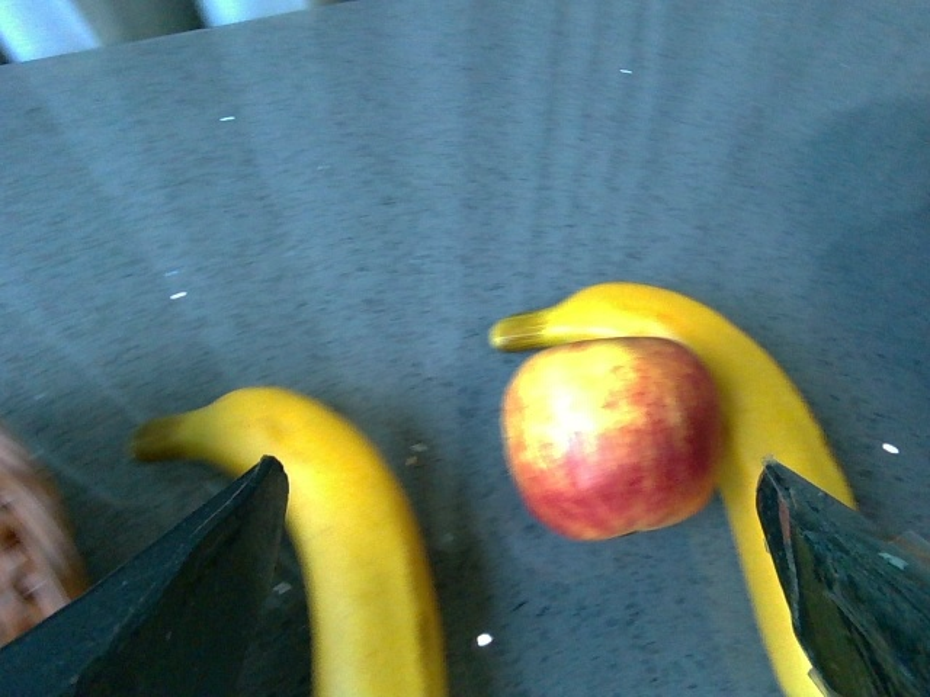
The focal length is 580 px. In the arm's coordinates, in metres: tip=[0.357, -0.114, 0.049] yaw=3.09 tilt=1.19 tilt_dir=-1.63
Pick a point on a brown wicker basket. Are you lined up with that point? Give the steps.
Brown wicker basket: pixel (44, 577)
Spot straight below the gripper: (478, 641)
Error right in the picture ≈ -0.111 m
Error up in the picture ≈ -0.003 m
Picture right, in the arm's axes = (cos(yaw), sin(yaw)) = (cos(3.09), sin(3.09)) = (-0.999, 0.052)
Picture up, in the arm's axes = (-sin(yaw), cos(yaw)) = (-0.052, -0.999)
Move = error right × picture right + error up × picture up = -0.111 × (-0.999, 0.052) + (-0.003) × (-0.052, -0.999) = (0.111, -0.003) m
New position = tip + move = (0.357, -0.114) + (0.111, -0.003) = (0.468, -0.117) m
Distance to move = √(0.111² + (-0.003)²) = 0.111 m
Lined up (within 0.02 m)? 0.111 ≥ 0.02, so no
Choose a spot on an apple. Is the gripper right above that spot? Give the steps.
Apple: pixel (612, 427)
Spot straight below the gripper: (478, 641)
Error right in the picture ≈ 0.036 m
Error up in the picture ≈ 0.042 m
Picture right, in the arm's axes = (cos(yaw), sin(yaw)) = (cos(3.09), sin(3.09)) = (-0.999, 0.052)
Picture up, in the arm's axes = (-sin(yaw), cos(yaw)) = (-0.052, -0.999)
Move = error right × picture right + error up × picture up = 0.036 × (-0.999, 0.052) + 0.042 × (-0.052, -0.999) = (-0.038, -0.040) m
New position = tip + move = (0.357, -0.114) + (-0.038, -0.040) = (0.319, -0.154) m
Distance to move = √((-0.038)² + (-0.040)²) = 0.055 m
Lined up (within 0.02 m)? 0.055 ≥ 0.02, so no
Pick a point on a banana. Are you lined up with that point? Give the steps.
Banana: pixel (375, 623)
Spot straight below the gripper: (478, 641)
Error right in the picture ≈ -0.033 m
Error up in the picture ≈ -0.003 m
Picture right, in the arm's axes = (cos(yaw), sin(yaw)) = (cos(3.09), sin(3.09)) = (-0.999, 0.052)
Picture up, in the arm's axes = (-sin(yaw), cos(yaw)) = (-0.052, -0.999)
Move = error right × picture right + error up × picture up = -0.033 × (-0.999, 0.052) + (-0.003) × (-0.052, -0.999) = (0.033, 0.001) m
New position = tip + move = (0.357, -0.114) + (0.033, 0.001) = (0.390, -0.113) m
Distance to move = √(0.033² + 0.001²) = 0.033 m
Lined up (within 0.02 m)? 0.033 ≥ 0.02, so no
